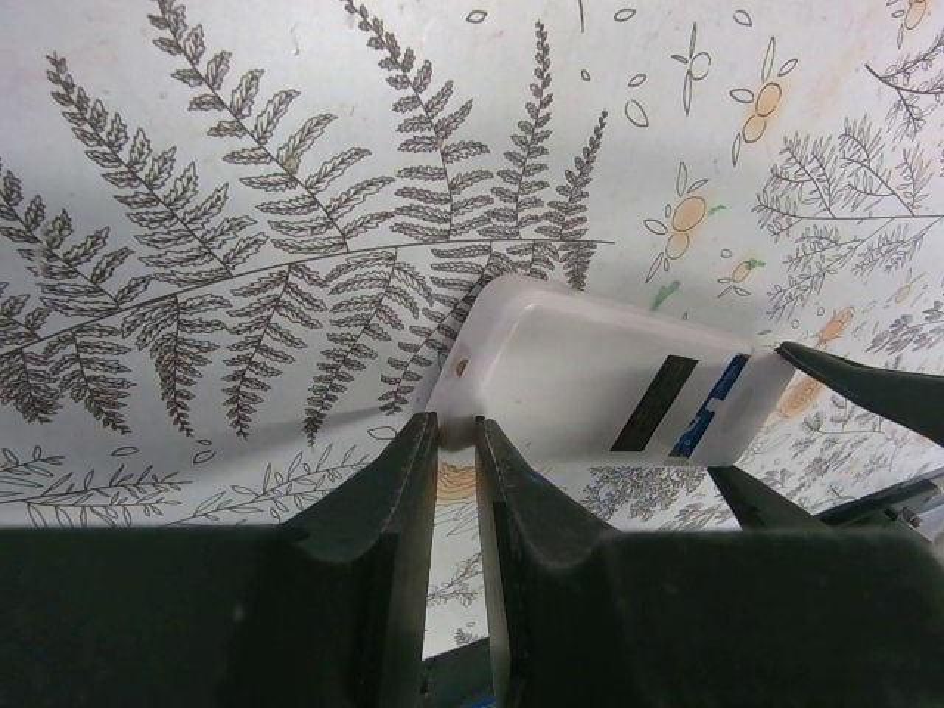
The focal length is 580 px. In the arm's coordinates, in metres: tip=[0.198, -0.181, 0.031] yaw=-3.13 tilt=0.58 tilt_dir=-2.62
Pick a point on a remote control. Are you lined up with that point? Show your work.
Remote control: at (575, 362)
Going straight down, the gripper lands at: (455, 429)
Gap right in the picture ~ 0.035 m
Gap up in the picture ~ 0.012 m
Picture right, in the arm's axes = (cos(yaw), sin(yaw)) = (cos(-3.13), sin(-3.13)) = (-1.000, -0.012)
Picture up, in the arm's axes = (-sin(yaw), cos(yaw)) = (0.012, -1.000)
Move = gap right * picture right + gap up * picture up = 0.035 * (-1.000, -0.012) + 0.012 * (0.012, -1.000) = (-0.035, -0.012) m
Goal = tip + move = (0.198, -0.181) + (-0.035, -0.012) = (0.163, -0.193) m
Length of the move = sqrt((-0.035)**2 + (-0.012)**2) = 0.037 m
Lined up (within 0.02 m)? 0.037 >= 0.02, so no
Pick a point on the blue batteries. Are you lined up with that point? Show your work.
Blue batteries: at (708, 421)
Going straight down, the gripper lands at: (455, 429)
Gap right in the picture ~ 0.096 m
Gap up in the picture ~ -0.031 m
Picture right, in the arm's axes = (cos(yaw), sin(yaw)) = (cos(-3.13), sin(-3.13)) = (-1.000, -0.012)
Picture up, in the arm's axes = (-sin(yaw), cos(yaw)) = (0.012, -1.000)
Move = gap right * picture right + gap up * picture up = 0.096 * (-1.000, -0.012) + (-0.031) * (0.012, -1.000) = (-0.096, 0.030) m
Goal = tip + move = (0.198, -0.181) + (-0.096, 0.030) = (0.102, -0.151) m
Length of the move = sqrt((-0.096)**2 + 0.030**2) = 0.101 m
Lined up (within 0.02 m)? 0.101 >= 0.02, so no
